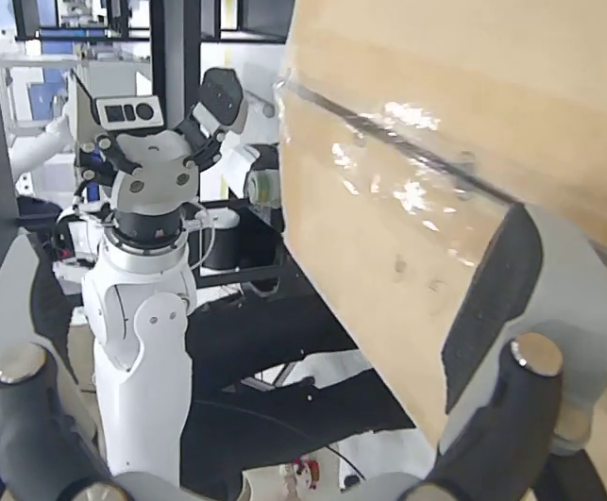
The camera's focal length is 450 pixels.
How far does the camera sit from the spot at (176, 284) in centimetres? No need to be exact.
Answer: about 44 centimetres
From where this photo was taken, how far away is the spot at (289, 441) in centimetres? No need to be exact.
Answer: about 92 centimetres
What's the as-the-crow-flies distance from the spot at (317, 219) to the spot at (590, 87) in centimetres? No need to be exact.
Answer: about 17 centimetres
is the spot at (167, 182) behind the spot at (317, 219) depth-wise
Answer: yes
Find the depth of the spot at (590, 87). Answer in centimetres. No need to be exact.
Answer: about 12 centimetres
